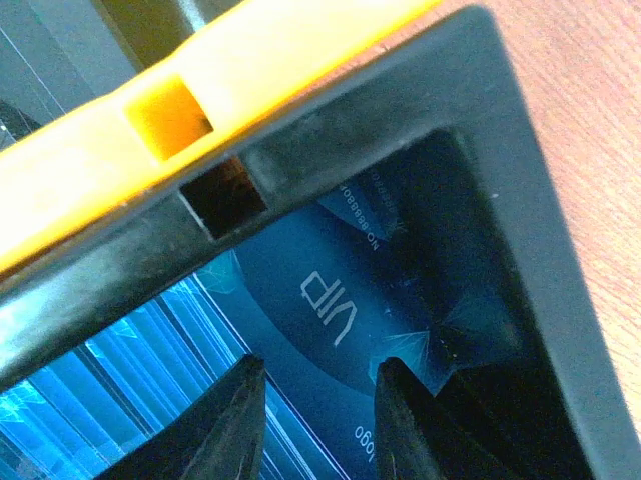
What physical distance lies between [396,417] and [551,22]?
124 mm

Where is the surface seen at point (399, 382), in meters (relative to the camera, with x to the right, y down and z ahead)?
(0.016, 0.029, 0.077)

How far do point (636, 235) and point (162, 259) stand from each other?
170 millimetres

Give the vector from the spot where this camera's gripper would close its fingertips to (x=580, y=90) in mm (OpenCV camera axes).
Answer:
(83, -81, 31)

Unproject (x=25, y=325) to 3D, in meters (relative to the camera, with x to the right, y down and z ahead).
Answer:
(-0.031, 0.009, 0.040)

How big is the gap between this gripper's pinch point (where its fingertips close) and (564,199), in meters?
0.10

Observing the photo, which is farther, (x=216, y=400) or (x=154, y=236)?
(x=216, y=400)

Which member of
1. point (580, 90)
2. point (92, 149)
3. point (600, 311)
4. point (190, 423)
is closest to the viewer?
point (92, 149)

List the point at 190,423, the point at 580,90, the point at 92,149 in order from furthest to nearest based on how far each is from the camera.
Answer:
the point at 580,90
the point at 190,423
the point at 92,149

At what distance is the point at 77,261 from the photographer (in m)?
0.04

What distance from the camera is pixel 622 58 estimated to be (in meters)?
0.12

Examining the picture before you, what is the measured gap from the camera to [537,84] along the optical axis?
0.405ft

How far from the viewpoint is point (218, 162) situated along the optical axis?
0.04m

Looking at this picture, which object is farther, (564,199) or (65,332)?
(564,199)

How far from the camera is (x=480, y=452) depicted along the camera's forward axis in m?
0.06

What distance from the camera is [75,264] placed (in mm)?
39

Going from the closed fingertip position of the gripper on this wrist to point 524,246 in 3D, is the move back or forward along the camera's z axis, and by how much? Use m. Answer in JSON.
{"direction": "back", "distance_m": 0.042}

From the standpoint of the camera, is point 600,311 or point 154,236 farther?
point 600,311

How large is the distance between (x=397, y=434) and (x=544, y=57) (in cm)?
11.9

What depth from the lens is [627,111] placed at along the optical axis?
131 millimetres

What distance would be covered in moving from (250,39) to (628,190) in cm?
15.4

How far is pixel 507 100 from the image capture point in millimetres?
46

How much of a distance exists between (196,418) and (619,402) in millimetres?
68

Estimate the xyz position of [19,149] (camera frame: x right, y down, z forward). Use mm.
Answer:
(-30, -9, 39)

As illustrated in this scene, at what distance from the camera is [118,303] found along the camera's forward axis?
41 millimetres

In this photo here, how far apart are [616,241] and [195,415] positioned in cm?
15.6

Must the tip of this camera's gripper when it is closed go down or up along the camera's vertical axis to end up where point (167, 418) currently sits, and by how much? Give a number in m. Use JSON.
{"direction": "down", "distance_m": 0.018}
